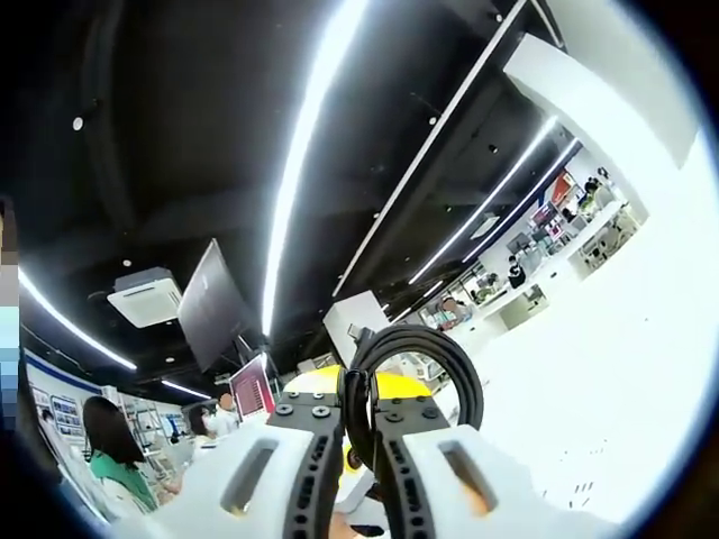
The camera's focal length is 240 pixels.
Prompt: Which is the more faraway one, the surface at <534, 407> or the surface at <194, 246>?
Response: Comparing the surface at <194, 246> and the surface at <534, 407>, the more distant object is the surface at <194, 246>.

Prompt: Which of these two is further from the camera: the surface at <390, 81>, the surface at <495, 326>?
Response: Of the pair the surface at <390, 81> and the surface at <495, 326>, the one farther out is the surface at <495, 326>.

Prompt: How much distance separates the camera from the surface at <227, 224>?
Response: Relative to the camera, the surface at <227, 224> sits at a depth of 7.8 ft.

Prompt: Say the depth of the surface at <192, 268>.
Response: The surface at <192, 268> sits 8.4 ft from the camera.

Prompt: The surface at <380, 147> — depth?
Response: Relative to the camera, the surface at <380, 147> sits at a depth of 8.0 ft.

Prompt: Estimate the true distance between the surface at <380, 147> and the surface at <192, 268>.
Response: The surface at <192, 268> lies at a distance from the surface at <380, 147> of about 9.2 ft.

